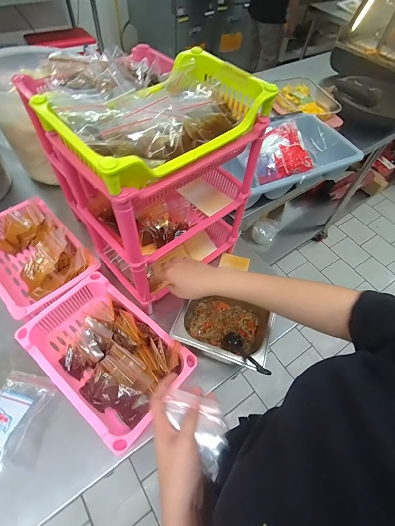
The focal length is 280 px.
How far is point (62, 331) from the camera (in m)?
0.50
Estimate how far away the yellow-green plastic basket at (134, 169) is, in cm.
40.3
